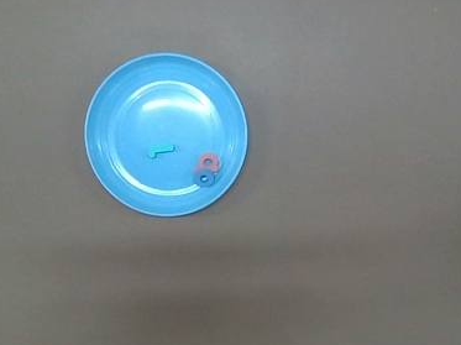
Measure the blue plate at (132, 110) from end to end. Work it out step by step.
True span ≈ 19.8 cm
Edge pixels: (166, 53), (166, 217)
Apparent span = 217 - 53 = 164 px
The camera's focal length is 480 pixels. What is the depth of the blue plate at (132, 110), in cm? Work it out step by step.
Distance from the camera = focal length · true span / apparent span = 480 · 19.8 / 164 = 58.0 cm
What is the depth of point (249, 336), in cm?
63.9
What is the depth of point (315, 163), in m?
0.62
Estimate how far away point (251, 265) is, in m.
0.63
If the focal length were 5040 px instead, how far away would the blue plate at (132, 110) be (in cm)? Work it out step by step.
Distance from the camera = focal length · true span / apparent span = 5040 · 19.8 / 164 = 608.5 cm
